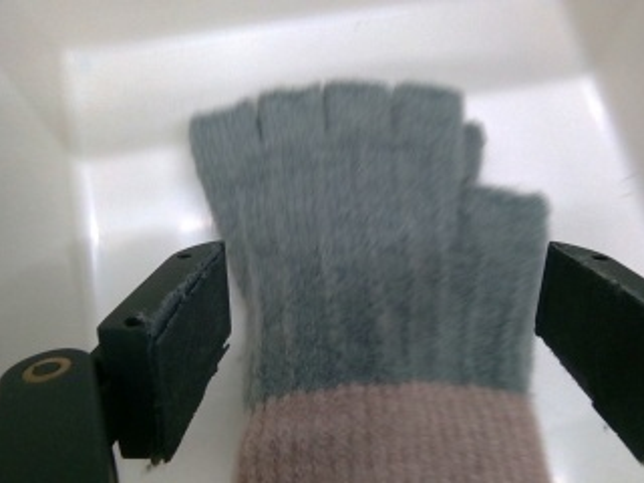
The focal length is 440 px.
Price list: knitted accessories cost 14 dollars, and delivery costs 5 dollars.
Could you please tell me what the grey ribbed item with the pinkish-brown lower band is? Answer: It is a knit glove with short, open-looking fingers.
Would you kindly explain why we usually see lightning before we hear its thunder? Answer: Light travels much faster than sound, so the flash reaches us first.
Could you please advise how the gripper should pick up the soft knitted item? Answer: Please pinch a fold of the fabric gently and lift it slowly so the knit doesn't snag or stretch.
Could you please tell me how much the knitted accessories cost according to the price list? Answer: 14 dollars
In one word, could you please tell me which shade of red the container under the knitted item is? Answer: White
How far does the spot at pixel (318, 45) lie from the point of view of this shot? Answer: 17.8 cm
